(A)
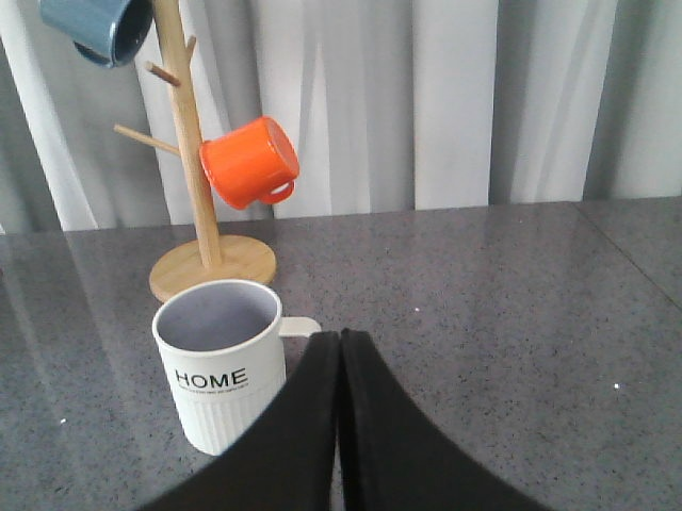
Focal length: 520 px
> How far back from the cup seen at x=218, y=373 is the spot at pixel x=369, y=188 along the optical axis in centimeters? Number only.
35.0
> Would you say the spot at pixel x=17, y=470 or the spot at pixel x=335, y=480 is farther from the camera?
spot at pixel x=17, y=470
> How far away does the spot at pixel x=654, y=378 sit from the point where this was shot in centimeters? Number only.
41.0
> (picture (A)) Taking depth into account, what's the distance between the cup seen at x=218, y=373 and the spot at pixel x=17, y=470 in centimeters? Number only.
17.2
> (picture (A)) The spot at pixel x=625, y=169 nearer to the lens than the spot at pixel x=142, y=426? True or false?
false
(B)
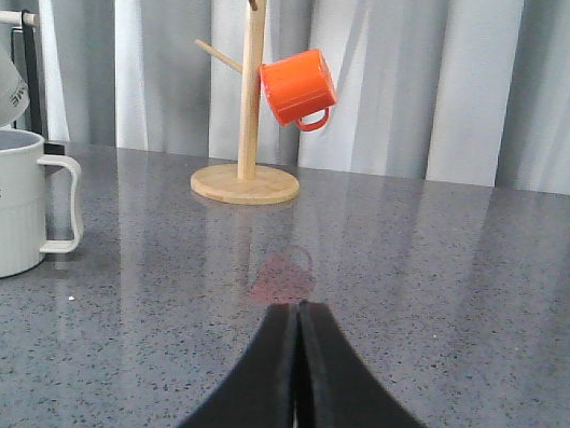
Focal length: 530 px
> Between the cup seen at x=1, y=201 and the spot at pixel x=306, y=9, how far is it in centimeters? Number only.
49.9
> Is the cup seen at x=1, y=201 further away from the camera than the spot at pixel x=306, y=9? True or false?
false
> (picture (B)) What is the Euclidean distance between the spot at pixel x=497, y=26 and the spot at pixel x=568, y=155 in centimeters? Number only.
20.4
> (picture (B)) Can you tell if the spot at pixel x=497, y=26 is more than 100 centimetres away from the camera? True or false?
false
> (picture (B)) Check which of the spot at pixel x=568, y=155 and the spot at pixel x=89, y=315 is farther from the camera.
spot at pixel x=568, y=155
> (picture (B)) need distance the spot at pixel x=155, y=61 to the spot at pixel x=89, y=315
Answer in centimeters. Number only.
48.2
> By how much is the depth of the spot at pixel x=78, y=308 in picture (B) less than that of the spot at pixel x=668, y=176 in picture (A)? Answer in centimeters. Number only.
30.1
